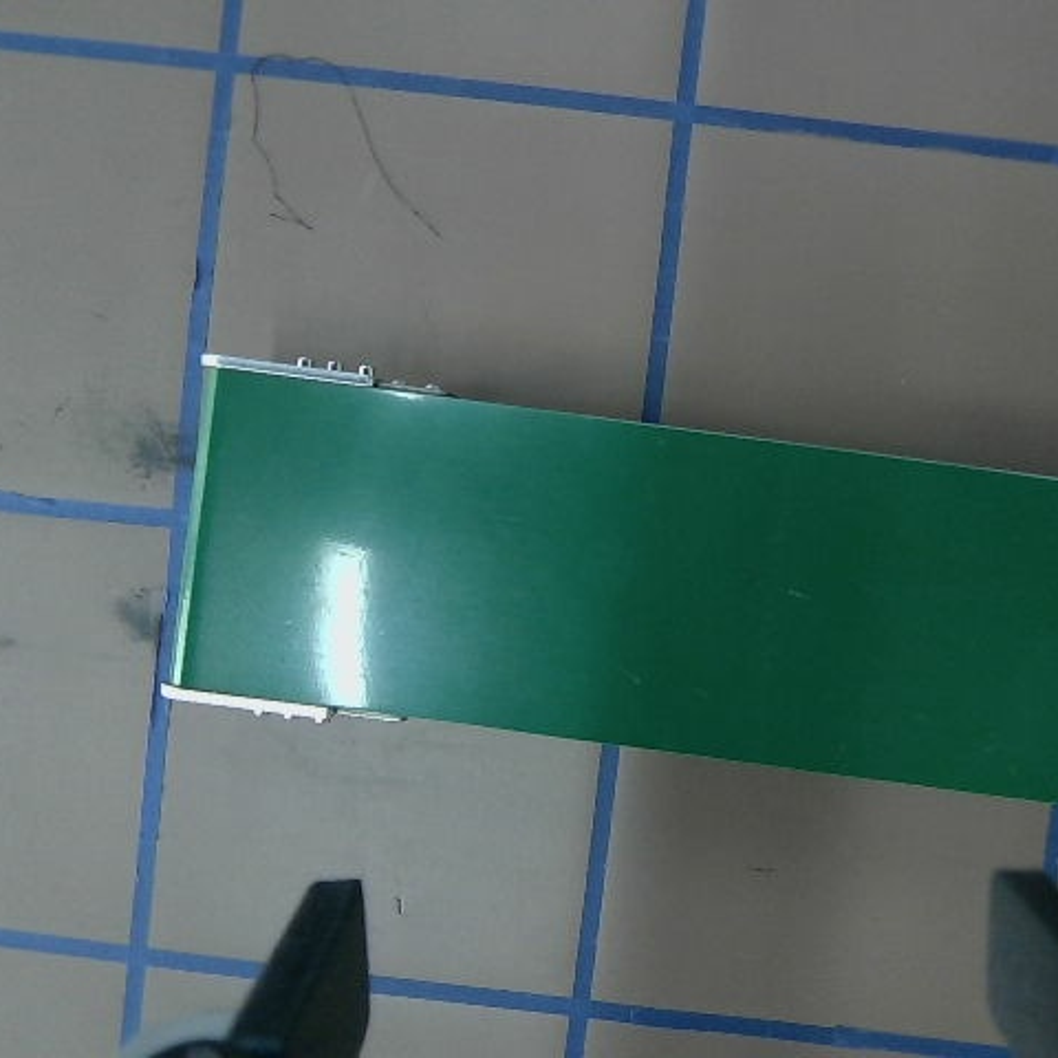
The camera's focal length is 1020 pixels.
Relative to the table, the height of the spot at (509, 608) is 74 millimetres.
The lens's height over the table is 537 millimetres.
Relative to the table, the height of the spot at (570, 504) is 74 millimetres.
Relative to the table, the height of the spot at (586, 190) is 0 millimetres.
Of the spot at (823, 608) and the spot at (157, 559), the spot at (157, 559) is lower.
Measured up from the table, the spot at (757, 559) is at 75 millimetres.
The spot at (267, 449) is 72 millimetres above the table.
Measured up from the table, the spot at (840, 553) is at 76 millimetres.
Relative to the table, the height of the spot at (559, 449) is 74 millimetres.
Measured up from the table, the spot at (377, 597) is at 73 millimetres.
